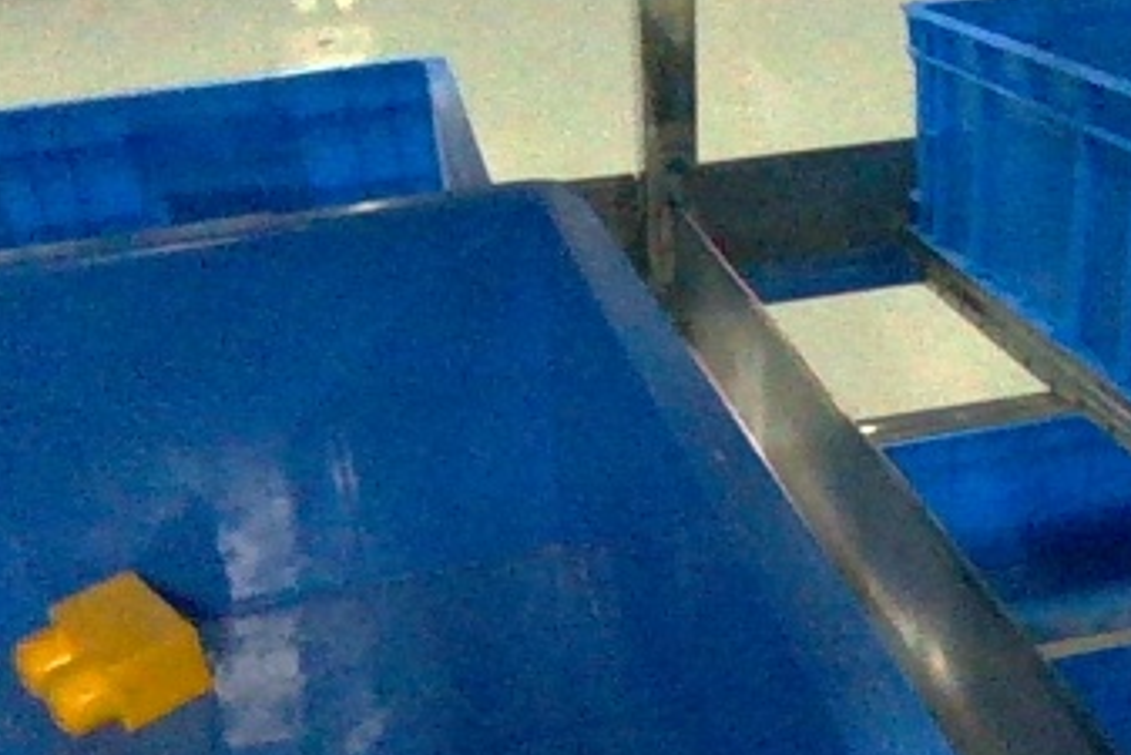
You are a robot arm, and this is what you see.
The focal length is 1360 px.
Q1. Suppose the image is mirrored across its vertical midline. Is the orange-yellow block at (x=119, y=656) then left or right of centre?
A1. Right.

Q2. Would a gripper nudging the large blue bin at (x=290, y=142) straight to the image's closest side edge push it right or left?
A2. Left.

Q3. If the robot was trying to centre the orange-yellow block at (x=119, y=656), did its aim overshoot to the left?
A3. No.

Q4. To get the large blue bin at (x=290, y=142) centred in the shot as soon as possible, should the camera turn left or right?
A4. Left.

